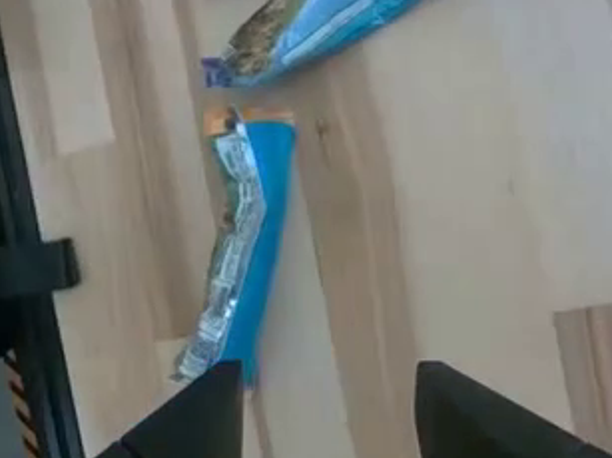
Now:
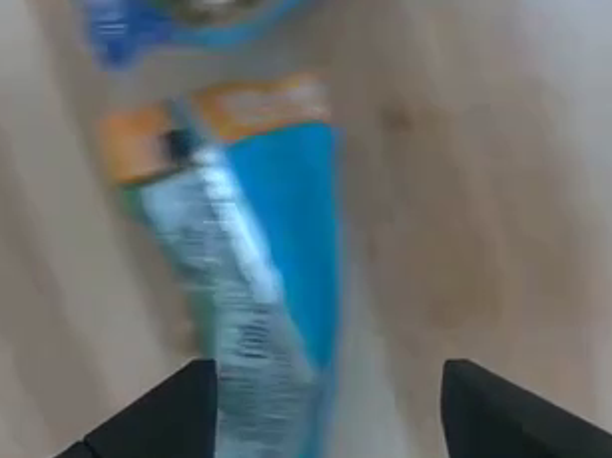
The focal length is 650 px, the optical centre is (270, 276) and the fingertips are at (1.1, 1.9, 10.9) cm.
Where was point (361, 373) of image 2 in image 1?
[297, 231]
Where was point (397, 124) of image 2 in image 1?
[323, 129]
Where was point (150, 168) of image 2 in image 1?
[220, 131]
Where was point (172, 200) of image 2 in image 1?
[224, 136]
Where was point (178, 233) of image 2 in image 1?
[226, 157]
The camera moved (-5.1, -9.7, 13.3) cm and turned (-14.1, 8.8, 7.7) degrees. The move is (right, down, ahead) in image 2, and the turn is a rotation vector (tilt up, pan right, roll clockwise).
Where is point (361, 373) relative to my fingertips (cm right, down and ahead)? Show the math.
Match in image 1: (297, 231)
Lens distortion: small
Without the rotation = (297, 231) rotated by (14.1, -8.8, -7.7) degrees = (178, 67)
Disparity in y = 67 - 373 = -306 px
Pixels from centre = 67 - 276 = -209 px
Depth = (focal length × move down - pixels from centre × move ahead) / disparity = (650 × (-9.7) - (-209) × 13.3) / (-306) = (-6305 - (-2779.7)) / (-306) = -3525.3 / (-306) = 11.5 cm
Right of the camera = (x - centre x) × depth / focal length = (361 - 270) × 11.5 / 650 = 1.6 cm
Down from the camera = (y - centre y) × depth / focal length = (373 - 276) × 11.5 / 650 = 1.7 cm
From the fingertips = (right, down, depth) - fingertips = (1.6, 1.7, 11.5) - (1.1, 1.9, 10.9) = (0.5, -0.2, 0.6) cm
If I closed now, would that point be between the fingertips? maybe
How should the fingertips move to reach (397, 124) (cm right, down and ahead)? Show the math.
Match in image 1: (323, 129)
Lens distortion: small
Without the rotation = (323, 129) rotated by (14.1, -8.8, -7.7) degrees = (189, -53)
Disparity in x = 189 - 397 = -208 px
Pixels from centre = 189 - 270 = -81 px
Depth = (focal length × move right - pixels from centre × move ahead) / disparity = (650 × (-5.1) - (-81) × 13.3) / (-208) = (-3315 - (-1077.3)) / (-208) = -2237.7 / (-208) = 10.8 cm
Right of the camera = (x - centre x) × depth / focal length = (397 - 270) × 10.8 / 650 = 2.1 cm
Down from the camera = (y - centre y) × depth / focal length = (124 - 276) × 10.8 / 650 = -2.5 cm
From the fingertips = (right, down, depth) - fingertips = (2.1, -2.5, 10.8) - (1.1, 1.9, 10.9) = (1.0, -4.4, -0.1) cm
If I closed now, would that point be between the fingertips? no
